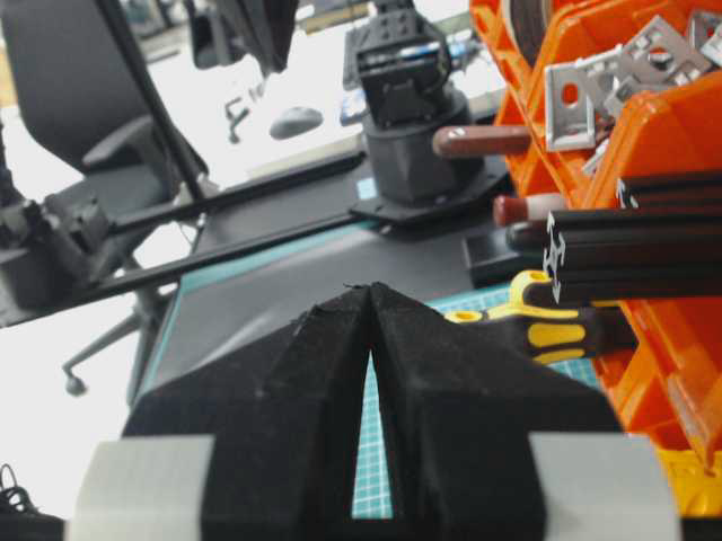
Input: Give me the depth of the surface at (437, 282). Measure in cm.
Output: approx. 66.5 centimetres
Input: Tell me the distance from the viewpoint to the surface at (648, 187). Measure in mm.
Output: approx. 214 millimetres
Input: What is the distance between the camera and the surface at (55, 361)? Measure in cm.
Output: approx. 202.7 centimetres
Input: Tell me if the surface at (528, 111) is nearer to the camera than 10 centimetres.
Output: no
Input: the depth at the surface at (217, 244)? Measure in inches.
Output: approx. 33.9 inches
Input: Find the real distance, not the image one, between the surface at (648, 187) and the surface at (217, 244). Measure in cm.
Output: approx. 69.3 centimetres
